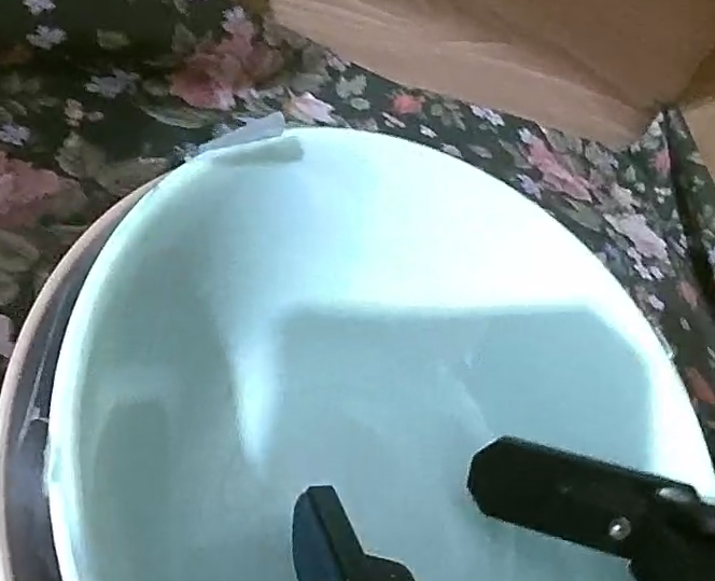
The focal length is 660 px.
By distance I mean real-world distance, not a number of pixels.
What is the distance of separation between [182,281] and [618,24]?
18.17 inches

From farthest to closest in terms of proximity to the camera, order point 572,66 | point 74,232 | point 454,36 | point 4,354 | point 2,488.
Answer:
point 572,66
point 454,36
point 74,232
point 4,354
point 2,488

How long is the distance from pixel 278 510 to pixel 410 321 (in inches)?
2.25

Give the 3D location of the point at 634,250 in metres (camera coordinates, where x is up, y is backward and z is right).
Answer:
(0.029, -0.422, 0.191)

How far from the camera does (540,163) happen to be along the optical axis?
0.46 metres

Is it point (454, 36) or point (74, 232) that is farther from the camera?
point (454, 36)

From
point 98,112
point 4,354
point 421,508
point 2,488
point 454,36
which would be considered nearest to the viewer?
point 2,488

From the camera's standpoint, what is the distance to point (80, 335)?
0.280 feet

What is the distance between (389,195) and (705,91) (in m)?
0.47

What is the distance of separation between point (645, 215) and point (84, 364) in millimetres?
486

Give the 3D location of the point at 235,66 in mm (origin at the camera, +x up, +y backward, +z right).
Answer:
(117, -326, -58)

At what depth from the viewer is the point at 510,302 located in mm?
164

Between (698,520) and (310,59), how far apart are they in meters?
0.33

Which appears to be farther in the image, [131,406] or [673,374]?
[673,374]

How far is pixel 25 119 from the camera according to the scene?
0.838 ft

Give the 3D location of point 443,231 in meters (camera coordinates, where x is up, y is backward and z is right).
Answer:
(0.014, -0.159, 0.021)

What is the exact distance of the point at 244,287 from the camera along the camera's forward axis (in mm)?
133

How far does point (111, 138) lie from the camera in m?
0.27

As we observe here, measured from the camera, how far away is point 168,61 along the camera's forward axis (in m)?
0.29

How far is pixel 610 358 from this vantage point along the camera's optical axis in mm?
157

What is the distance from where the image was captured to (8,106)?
255mm

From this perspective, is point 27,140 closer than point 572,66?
Yes
